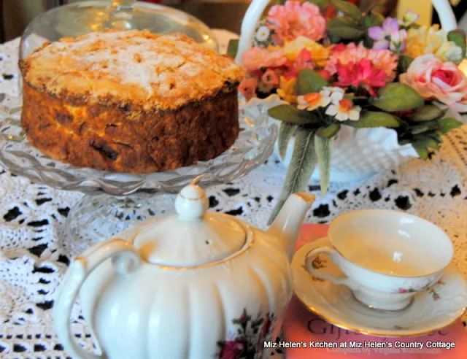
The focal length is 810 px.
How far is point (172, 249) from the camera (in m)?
0.548
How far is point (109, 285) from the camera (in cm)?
54.1
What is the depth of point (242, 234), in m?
0.576
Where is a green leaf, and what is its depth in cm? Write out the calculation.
Location: (298, 168)
Opposite edges: (270, 223), (312, 130)
Apparent span = sqrt((312 - 270)^2 + (223 - 130)^2) = 102 px
Real span ≈ 9.7 cm
Depth = focal length * real span / apparent span = 810 * 9.7 / 102 = 77.0 cm
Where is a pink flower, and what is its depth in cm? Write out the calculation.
Location: (361, 54)
Opposite edges: (331, 55), (396, 63)
Apparent span = sqrt((396 - 331)^2 + (63 - 55)^2) = 65 px
Real span ≈ 6.5 cm
Depth = focal length * real span / apparent span = 810 * 6.5 / 65 = 81.0 cm
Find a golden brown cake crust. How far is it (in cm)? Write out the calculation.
Location: (129, 101)
Opposite edges: (24, 98), (236, 105)
Apparent span = sqrt((236 - 24)^2 + (105 - 98)^2) = 212 px
Real span ≈ 18.1 cm
Depth = focal length * real span / apparent span = 810 * 18.1 / 212 = 69.2 cm
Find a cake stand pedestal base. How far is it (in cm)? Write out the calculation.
Location: (109, 217)
Opposite edges: (64, 233), (174, 196)
Apparent span = sqrt((174 - 64)^2 + (233 - 196)^2) = 116 px
Real span ≈ 11.4 cm
Depth = focal length * real span / apparent span = 810 * 11.4 / 116 = 79.6 cm
